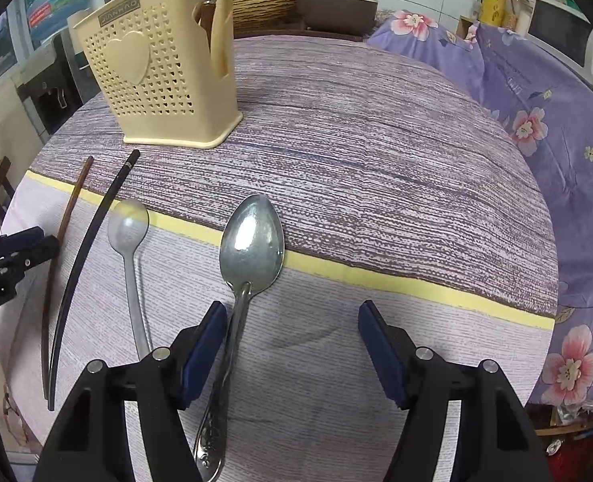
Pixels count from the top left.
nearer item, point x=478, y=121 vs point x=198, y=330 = point x=198, y=330
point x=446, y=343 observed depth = 0.109 m
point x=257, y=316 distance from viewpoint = 0.121 m
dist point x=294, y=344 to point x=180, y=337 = 0.055 m
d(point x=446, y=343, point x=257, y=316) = 0.105 m
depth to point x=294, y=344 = 0.113 m
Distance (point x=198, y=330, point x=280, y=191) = 0.108 m
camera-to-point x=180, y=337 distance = 0.082 m
